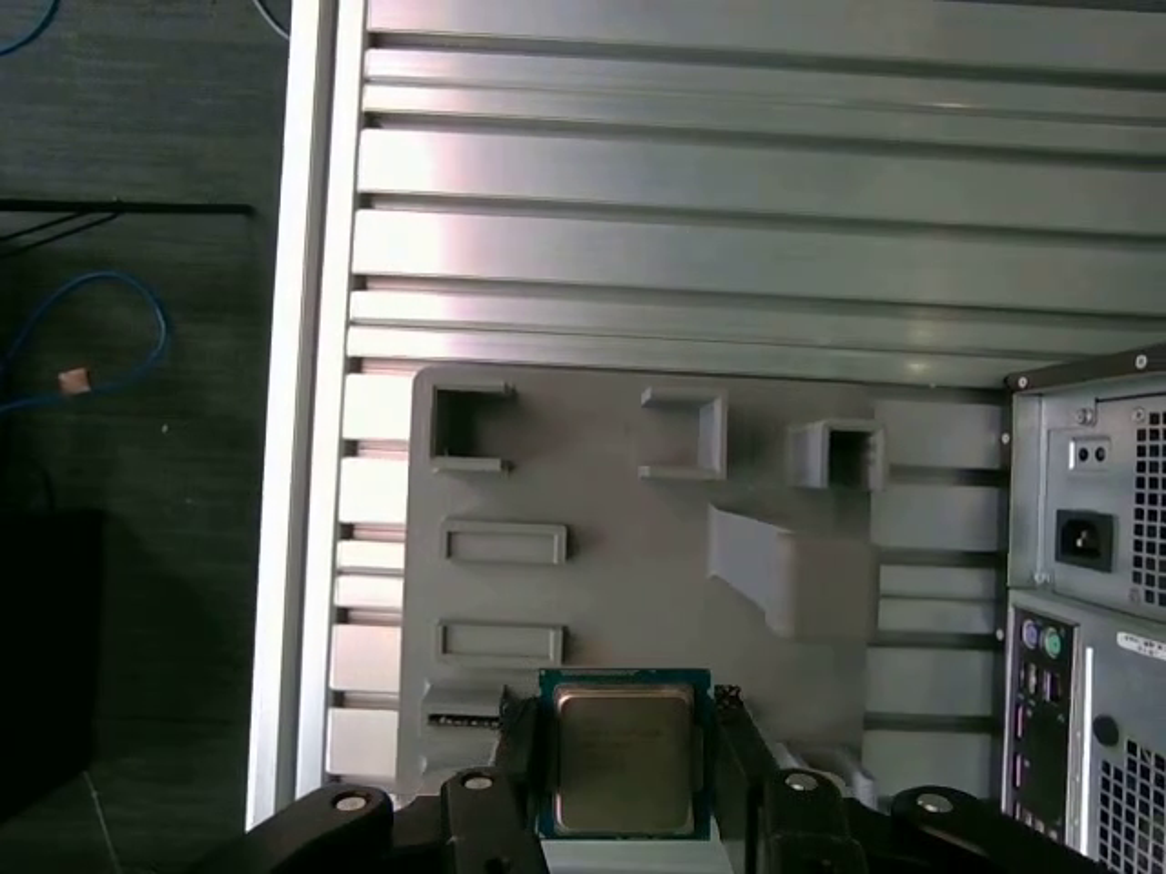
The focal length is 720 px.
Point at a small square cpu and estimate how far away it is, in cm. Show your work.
Location: (629, 765)
Endpoints: (625, 670), (625, 838)
Apparent size = 838 - 670 = 168 px
Physical size ≈ 3.5 cm
Distance = focal length * physical size / apparent size = 720 * 3.5 / 168 = 15.0 cm
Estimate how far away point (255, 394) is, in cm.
119.0
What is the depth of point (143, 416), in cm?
118.4
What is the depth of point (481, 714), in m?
0.309
